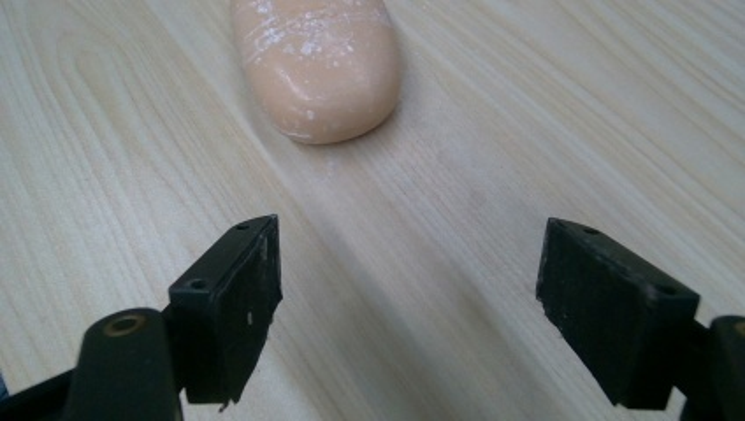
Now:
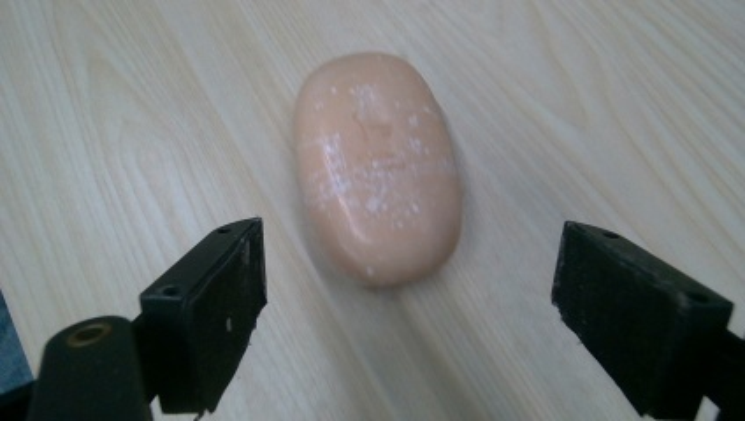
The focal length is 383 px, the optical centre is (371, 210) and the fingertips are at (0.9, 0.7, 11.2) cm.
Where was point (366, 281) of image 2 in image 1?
[308, 130]
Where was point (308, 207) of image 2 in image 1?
[246, 69]
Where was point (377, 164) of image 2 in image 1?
[310, 15]
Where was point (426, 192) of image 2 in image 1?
[359, 34]
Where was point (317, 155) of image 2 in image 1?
[250, 16]
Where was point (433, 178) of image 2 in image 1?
[365, 24]
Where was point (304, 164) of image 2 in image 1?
[239, 27]
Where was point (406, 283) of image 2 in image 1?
[350, 138]
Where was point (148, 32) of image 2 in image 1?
out of view
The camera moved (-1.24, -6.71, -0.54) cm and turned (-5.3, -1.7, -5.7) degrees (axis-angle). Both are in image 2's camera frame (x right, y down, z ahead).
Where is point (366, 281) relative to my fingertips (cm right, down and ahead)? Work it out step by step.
Match in image 1: (308, 130)
Lens distortion: small
Corrected for the turn = (308, 130) rotated by (5.3, 1.7, 5.7) degrees = (328, 87)
Parallax in y = 87 - 281 = -194 px
Pixels from centre = 87 - 210 = -123 px
Depth = (focal length * move down - pixels from centre * move ahead) / parallax = (383 * (-6.71) - (-123) * (-0.54)) / (-194) = (-2569.93 - 66.42) / (-194) = -2636.35 / (-194) = 13.6 cm
Right of the camera = (x - centre x) * depth / focal length = (366 - 371) * 13.6 / 383 = -0.2 cm
Down from the camera = (y - centre y) * depth / focal length = (281 - 210) * 13.6 / 383 = 2.5 cm
Offset = (right, down, depth) - fingertips = (-0.2, 2.5, 13.6) - (0.9, 0.7, 11.2) = (-1.1, 1.8, 2.4) cm
Is that point where the fingertips would close? no
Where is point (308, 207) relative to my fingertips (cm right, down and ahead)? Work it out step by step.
Match in image 1: (246, 69)
Lens distortion: small
Corrected for the turn = (246, 69) rotated by (5.3, 1.7, 5.7) degrees = (270, 17)
Parallax in y = 17 - 207 = -190 px
Pixels from centre = 17 - 210 = -193 px
Depth = (focal length * move down - pixels from centre * move ahead) / parallax = (383 * (-6.71) - (-193) * (-0.54)) / (-190) = (-2569.93 - 104.22) / (-190) = -2674.15 / (-190) = 14.1 cm
Right of the camera = (x - centre x) * depth / focal length = (308 - 371) * 14.1 / 383 = -2.3 cm
Down from the camera = (y - centre y) * depth / focal length = (207 - 210) * 14.1 / 383 = -0.1 cm
Offset = (right, down, depth) - fingertips = (-2.3, -0.1, 14.1) - (0.9, 0.7, 11.2) = (-3.2, -0.8, 2.9) cm
Is that point where the fingertips would close? no
